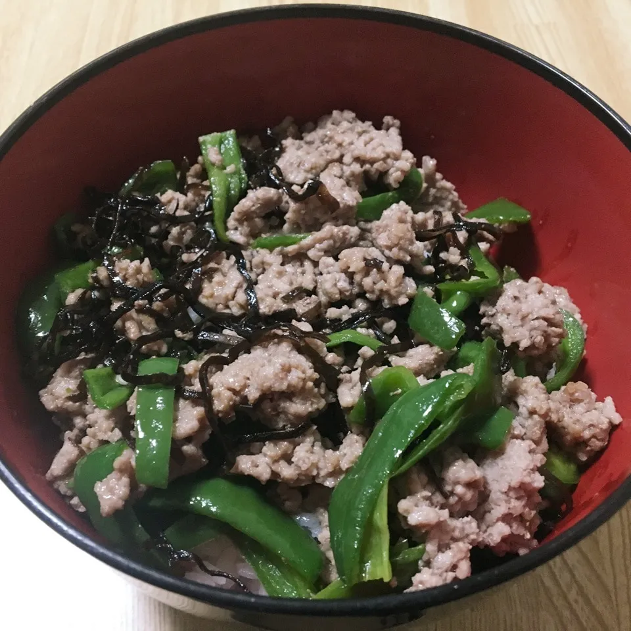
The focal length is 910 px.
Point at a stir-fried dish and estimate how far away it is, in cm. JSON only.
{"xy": [307, 369], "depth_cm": 18.0}
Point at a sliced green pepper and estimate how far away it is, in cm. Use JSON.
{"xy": [380, 469], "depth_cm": 17.1}
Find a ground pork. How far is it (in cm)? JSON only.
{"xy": [348, 150], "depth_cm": 21.5}
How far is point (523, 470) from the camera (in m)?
0.17
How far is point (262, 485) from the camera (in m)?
0.18
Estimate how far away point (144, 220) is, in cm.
21.4
